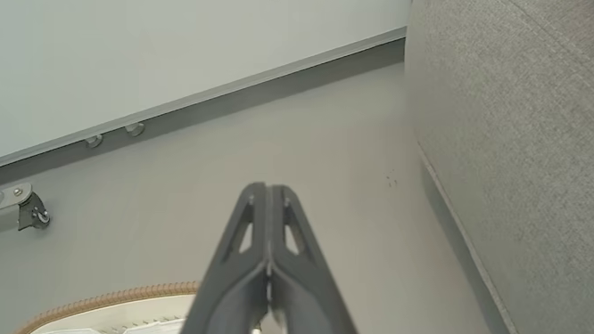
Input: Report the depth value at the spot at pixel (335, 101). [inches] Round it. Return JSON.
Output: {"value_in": 31}
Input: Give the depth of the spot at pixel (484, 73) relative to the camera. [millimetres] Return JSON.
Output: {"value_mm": 311}
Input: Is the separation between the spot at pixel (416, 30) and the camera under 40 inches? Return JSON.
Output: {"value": true}
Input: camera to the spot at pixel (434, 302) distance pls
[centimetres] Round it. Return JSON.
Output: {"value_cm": 51}
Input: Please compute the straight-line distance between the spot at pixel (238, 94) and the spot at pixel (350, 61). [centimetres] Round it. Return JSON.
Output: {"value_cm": 23}
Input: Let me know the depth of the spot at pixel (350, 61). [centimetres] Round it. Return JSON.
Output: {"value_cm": 85}
